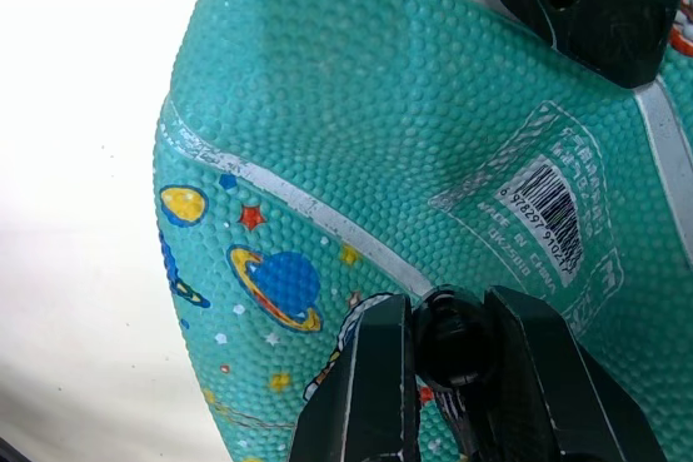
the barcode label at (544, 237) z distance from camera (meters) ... 0.107
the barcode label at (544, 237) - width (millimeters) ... 11
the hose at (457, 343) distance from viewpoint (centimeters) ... 9.0
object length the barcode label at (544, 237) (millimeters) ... 23
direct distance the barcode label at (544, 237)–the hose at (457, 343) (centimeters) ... 3.4
